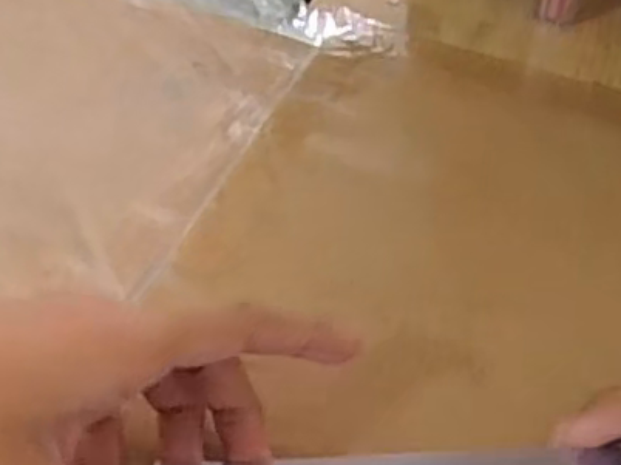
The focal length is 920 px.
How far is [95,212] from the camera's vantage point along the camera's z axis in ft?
1.20

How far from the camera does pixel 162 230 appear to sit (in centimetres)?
35.8

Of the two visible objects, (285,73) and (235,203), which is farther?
(285,73)

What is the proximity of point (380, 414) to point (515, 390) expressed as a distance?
0.05 m

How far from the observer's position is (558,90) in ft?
1.41

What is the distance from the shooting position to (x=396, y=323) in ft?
1.11

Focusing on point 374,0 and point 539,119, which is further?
point 374,0

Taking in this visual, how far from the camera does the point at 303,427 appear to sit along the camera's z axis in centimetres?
30.2

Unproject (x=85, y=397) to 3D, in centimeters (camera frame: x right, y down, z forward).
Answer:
(-5.3, 3.9, 21.8)

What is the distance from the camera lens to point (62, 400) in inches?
8.43

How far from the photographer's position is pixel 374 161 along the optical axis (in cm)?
39.9

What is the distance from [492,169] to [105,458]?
8.10 inches

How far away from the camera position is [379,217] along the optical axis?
14.94 inches

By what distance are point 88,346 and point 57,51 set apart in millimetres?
247

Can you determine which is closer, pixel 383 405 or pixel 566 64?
pixel 383 405

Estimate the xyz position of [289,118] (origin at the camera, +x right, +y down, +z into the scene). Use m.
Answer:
(-0.009, -0.050, 0.405)

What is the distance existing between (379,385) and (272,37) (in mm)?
198

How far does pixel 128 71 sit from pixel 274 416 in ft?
0.63

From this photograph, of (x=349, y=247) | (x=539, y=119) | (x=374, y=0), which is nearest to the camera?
(x=349, y=247)

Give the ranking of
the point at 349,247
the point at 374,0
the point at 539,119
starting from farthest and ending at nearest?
1. the point at 374,0
2. the point at 539,119
3. the point at 349,247

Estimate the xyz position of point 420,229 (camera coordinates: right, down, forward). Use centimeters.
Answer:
(4.5, -0.1, 37.6)

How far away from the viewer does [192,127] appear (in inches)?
15.62
